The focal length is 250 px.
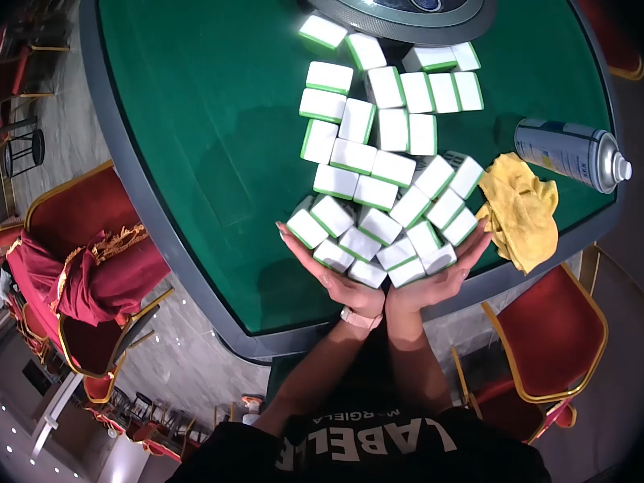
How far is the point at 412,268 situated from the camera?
0.281 meters

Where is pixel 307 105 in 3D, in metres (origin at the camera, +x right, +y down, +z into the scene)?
(-0.013, -0.130, 0.212)

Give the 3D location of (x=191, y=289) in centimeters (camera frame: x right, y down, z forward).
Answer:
(-23.2, 8.5, 39.6)

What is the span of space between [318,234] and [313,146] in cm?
9.4

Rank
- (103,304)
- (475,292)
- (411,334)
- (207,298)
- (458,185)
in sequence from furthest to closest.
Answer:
(103,304) > (207,298) > (475,292) > (411,334) > (458,185)

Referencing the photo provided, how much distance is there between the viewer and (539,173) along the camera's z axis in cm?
25.2

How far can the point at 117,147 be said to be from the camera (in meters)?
0.286

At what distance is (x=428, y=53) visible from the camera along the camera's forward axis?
17.3 cm

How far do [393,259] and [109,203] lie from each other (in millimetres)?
735

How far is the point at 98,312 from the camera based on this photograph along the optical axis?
0.413m

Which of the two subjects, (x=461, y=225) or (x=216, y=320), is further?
(x=216, y=320)

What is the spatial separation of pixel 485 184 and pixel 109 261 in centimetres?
84.6

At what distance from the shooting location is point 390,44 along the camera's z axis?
0.174 meters

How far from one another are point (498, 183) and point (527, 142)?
74mm

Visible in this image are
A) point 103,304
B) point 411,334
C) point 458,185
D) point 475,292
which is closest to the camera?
point 458,185

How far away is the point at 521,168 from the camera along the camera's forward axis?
0.248 m

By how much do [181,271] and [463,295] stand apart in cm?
48.3

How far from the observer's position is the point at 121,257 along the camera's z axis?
0.532 metres

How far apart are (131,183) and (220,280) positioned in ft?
0.765

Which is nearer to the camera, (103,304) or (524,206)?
(524,206)

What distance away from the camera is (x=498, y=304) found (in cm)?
137.5

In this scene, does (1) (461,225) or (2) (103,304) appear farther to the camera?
(2) (103,304)

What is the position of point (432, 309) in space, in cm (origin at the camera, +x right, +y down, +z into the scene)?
(19.5, 11.8, 39.2)
